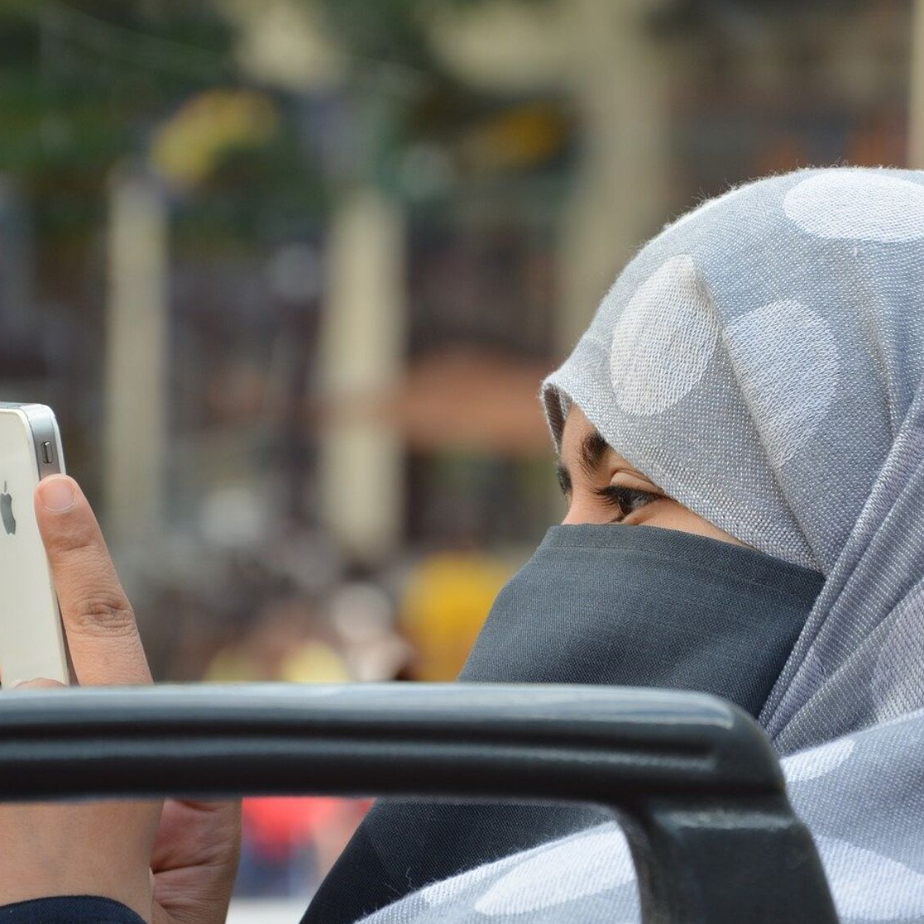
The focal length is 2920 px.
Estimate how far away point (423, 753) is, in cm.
90.5
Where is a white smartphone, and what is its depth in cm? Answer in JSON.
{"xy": [16, 533], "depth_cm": 107.6}
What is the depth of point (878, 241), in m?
1.106
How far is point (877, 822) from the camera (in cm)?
101.6
